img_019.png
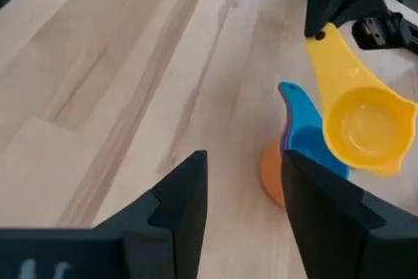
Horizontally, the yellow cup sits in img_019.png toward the right.
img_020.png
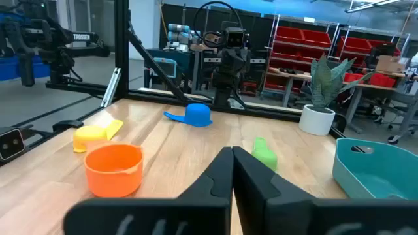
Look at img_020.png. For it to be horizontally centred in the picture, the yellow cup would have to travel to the right.
